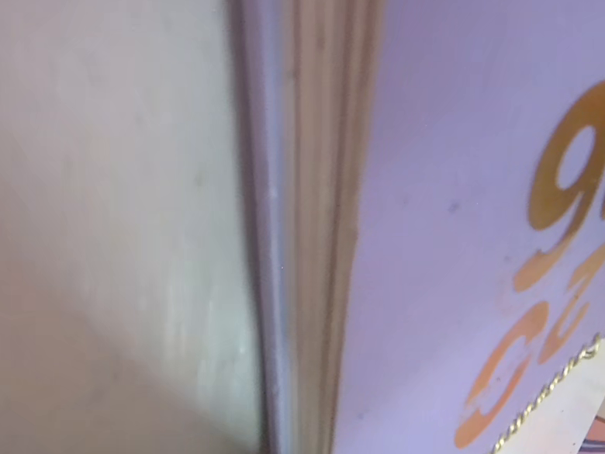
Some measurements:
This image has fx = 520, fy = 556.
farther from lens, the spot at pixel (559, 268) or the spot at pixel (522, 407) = The spot at pixel (522, 407).
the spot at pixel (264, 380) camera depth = 8 cm.
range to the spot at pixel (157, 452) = 7 cm.
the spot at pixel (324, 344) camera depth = 7 cm.
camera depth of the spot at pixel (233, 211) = 6 cm.
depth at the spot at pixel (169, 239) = 6 cm.
